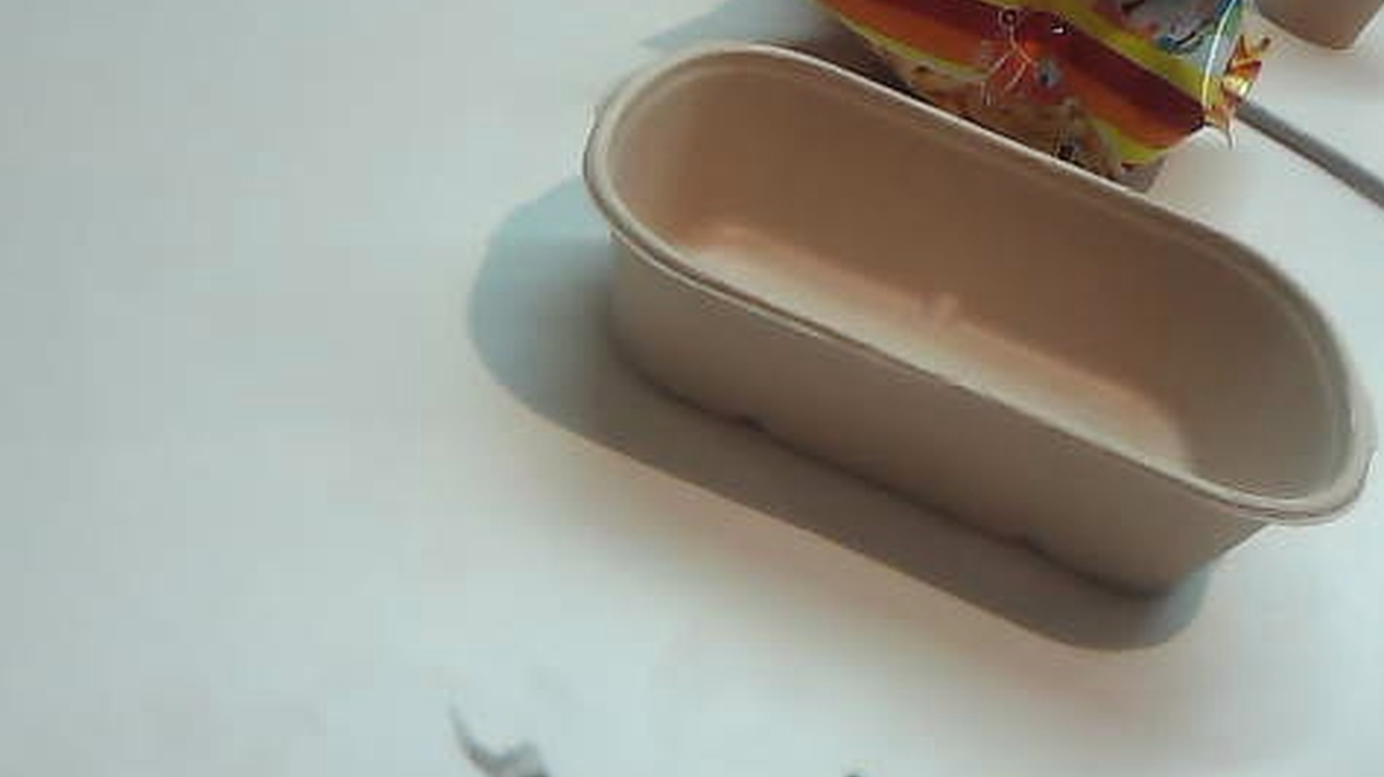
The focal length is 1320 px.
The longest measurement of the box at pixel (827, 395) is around 18 centimeters.
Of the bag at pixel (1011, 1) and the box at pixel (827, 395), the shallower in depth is the box.
